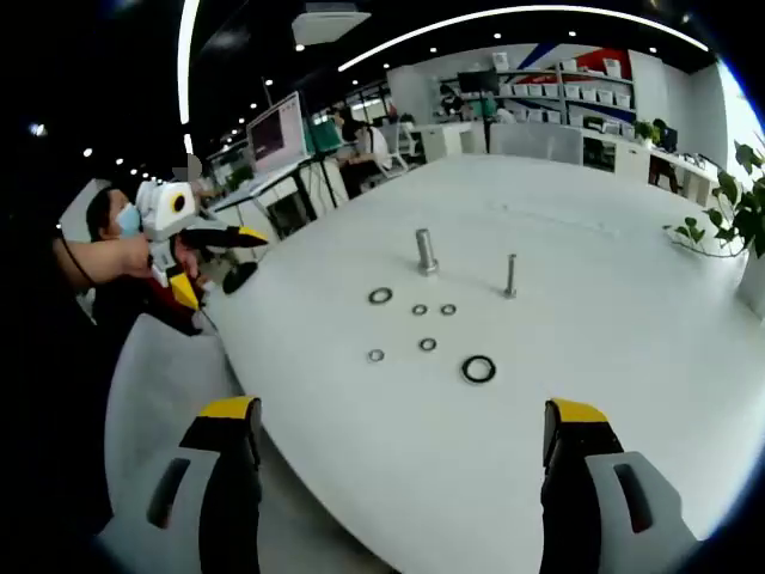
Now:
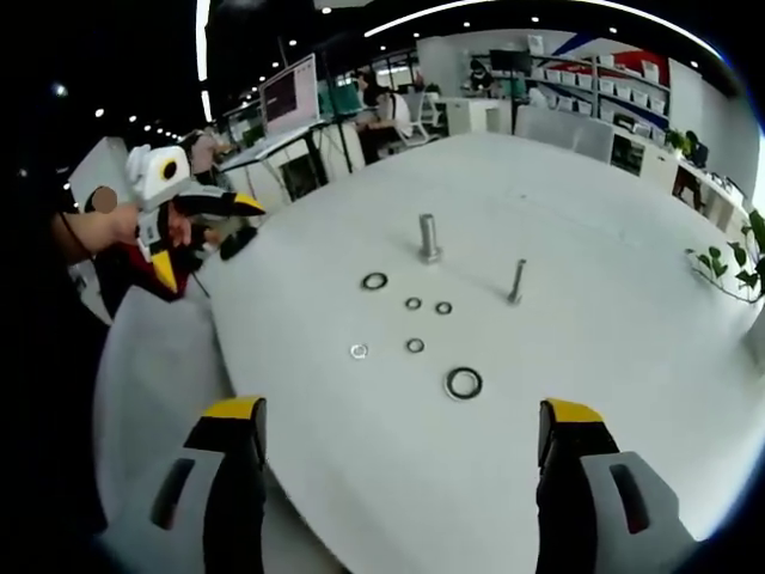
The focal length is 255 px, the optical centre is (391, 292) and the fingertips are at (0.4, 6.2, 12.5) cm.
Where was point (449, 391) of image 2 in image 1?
[465, 377]
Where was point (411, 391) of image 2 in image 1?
[429, 384]
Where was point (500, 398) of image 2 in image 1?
[511, 380]
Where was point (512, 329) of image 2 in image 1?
[512, 320]
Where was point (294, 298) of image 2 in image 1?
[304, 318]
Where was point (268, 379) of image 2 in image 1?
[284, 391]
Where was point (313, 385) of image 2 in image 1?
[332, 391]
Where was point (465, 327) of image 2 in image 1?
[471, 323]
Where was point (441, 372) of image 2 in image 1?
[456, 363]
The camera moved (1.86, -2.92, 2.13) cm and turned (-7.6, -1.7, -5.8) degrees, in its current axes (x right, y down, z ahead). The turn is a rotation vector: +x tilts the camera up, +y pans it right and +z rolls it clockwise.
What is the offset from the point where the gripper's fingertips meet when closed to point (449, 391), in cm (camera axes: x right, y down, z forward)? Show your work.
Match in image 1: (465, 377)
Lens distortion: small
Without the rotation = (465, 377) rotated by (7.6, 1.7, 5.8) degrees = (463, 349)
Disparity in y = 349 - 391 = -42 px
Pixels from centre = 349 - 292 = 57 px
Depth = (focal length * move down - pixels from centre * move ahead) / disparity = (255 * (-2.92) - 57 * 2.13) / (-42) = (-744.6 - 121.41) / (-42) = -866.01 / (-42) = 20.6 cm
Right of the camera: about 5.1 cm
Down from the camera: about 8.6 cm
Offset = (right, down, depth) - fingertips = (5.1, 8.6, 20.6) - (0.4, 6.2, 12.5) = (4.7, 2.4, 8.1) cm
Between the fingers? no
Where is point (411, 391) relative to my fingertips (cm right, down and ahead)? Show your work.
Match in image 1: (429, 384)
Lens distortion: small
Without the rotation = (429, 384) rotated by (7.6, 1.7, 5.8) degrees = (428, 351)
Disparity in y = 351 - 391 = -40 px
Pixels from centre = 351 - 292 = 59 px
Depth = (focal length * move down - pixels from centre * move ahead) / disparity = (255 * (-2.92) - 59 * 2.13) / (-40) = (-744.6 - 125.67) / (-40) = -870.27 / (-40) = 21.8 cm
Right of the camera: about 1.9 cm
Down from the camera: about 9.0 cm
Offset = (right, down, depth) - fingertips = (1.9, 9.0, 21.8) - (0.4, 6.2, 12.5) = (1.5, 2.8, 9.3) cm
Between the fingers? no
